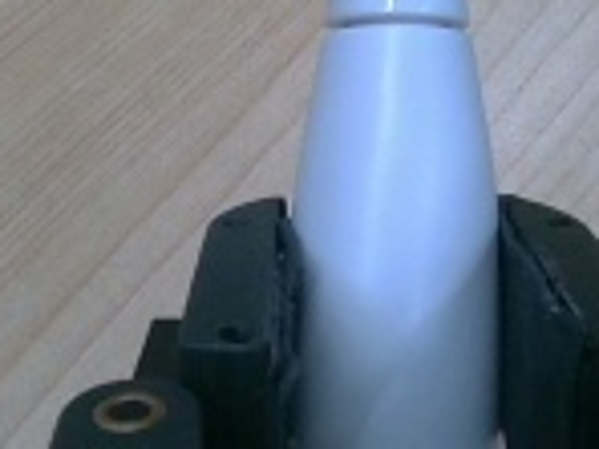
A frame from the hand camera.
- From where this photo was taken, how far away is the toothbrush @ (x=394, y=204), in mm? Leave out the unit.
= 90
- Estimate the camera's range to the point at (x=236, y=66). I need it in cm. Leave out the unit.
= 21.0
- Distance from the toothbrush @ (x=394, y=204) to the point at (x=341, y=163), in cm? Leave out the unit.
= 0.7
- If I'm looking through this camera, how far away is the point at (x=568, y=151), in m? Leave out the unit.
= 0.195
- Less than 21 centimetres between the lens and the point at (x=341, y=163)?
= yep
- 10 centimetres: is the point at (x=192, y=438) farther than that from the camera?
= nope
